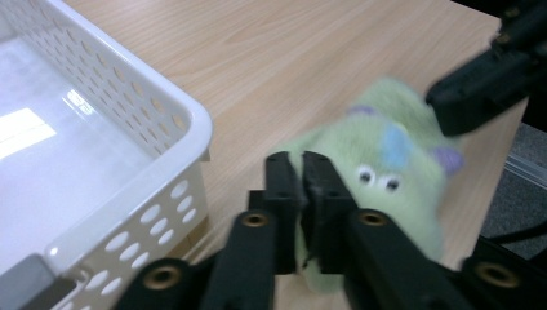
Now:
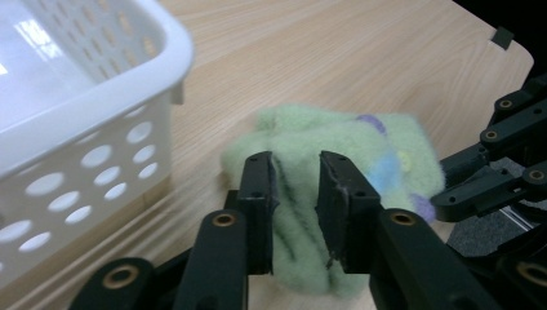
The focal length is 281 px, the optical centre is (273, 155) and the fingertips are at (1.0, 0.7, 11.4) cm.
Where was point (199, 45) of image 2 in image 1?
[217, 95]
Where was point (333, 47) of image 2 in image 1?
[338, 71]
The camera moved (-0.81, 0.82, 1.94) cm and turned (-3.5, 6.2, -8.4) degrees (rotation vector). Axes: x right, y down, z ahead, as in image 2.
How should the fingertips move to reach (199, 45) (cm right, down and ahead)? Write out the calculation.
In image 1: (217, 95)
Lens distortion: small
With the camera's turn undone = (217, 95) rotated by (3.5, -6.2, 8.4) degrees = (195, 65)
Shift in y = 65 − 45 = 20 px
Pixels from centre = 65 − 155 = -90 px
Depth = (focal length × move down − pixels from centre × move ahead) / shift = (281 × 0.82 − (-90) × 1.94) / 20 = (230.42 − (-174.6)) / 20 = 405.02 / 20 = 20.3 cm
Right of the camera = (x − centre x) × depth / focal length = (199 − 273) × 20.3 / 281 = -5.3 cm
Down from the camera = (y − centre y) × depth / focal length = (45 − 155) × 20.3 / 281 = -7.9 cm
From the fingertips = (right, down, depth) − fingertips = (-5.3, -7.9, 20.3) − (1.0, 0.7, 11.4) = (-6.3, -8.6, 8.9) cm
Between the fingers? no
